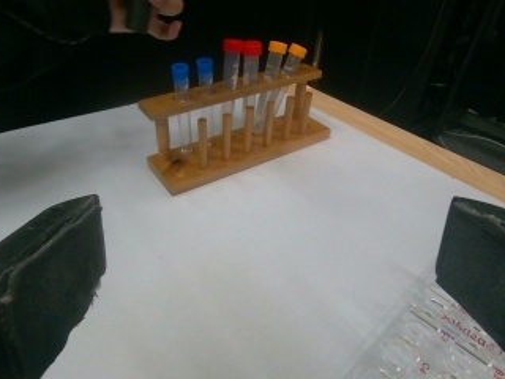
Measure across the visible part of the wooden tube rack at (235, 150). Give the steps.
Physical size ≈ 19.3 cm
Edges: (159, 146), (308, 114)
Apparent size = √((308 - 159)² + (146 - 114)²) = 152 px
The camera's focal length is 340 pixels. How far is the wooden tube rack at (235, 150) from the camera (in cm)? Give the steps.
Depth = focal length · physical size / apparent size = 340 · 19.3 / 152 = 43.2 cm
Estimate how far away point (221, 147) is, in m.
0.39
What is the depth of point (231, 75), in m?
0.39
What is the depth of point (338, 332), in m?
0.25
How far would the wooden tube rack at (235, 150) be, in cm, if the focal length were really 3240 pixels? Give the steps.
Depth = focal length · physical size / apparent size = 3240 · 19.3 / 152 = 411.4 cm
